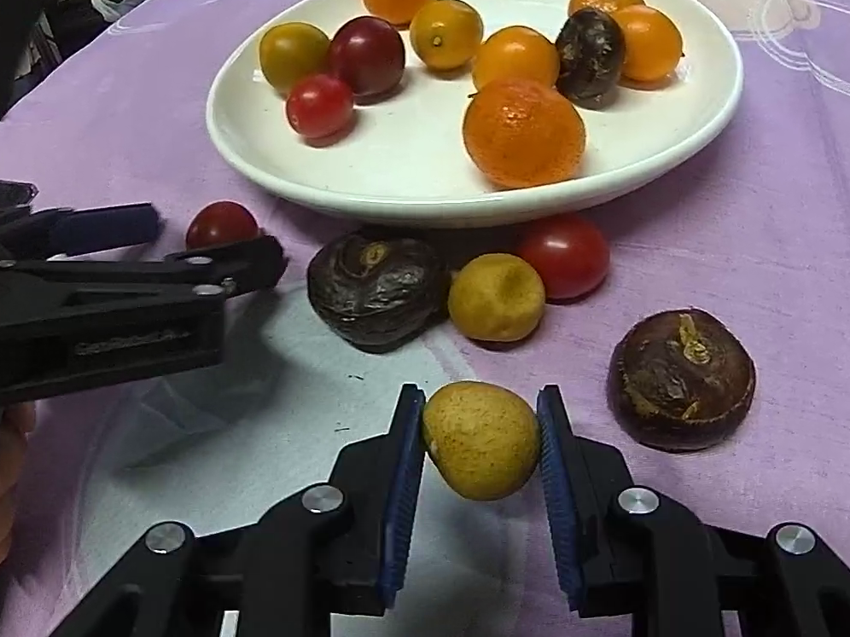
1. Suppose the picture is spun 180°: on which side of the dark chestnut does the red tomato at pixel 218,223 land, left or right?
right
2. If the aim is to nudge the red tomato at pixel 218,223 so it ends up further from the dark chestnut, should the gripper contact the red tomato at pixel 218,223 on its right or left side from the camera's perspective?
right
